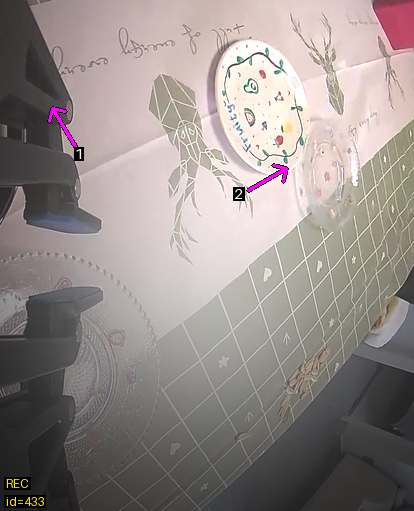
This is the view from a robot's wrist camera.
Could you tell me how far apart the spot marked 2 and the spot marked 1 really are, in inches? Approximately 12.9 inches
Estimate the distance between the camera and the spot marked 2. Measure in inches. Approximately 14.8 inches
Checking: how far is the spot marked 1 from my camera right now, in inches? Approximately 3.1 inches
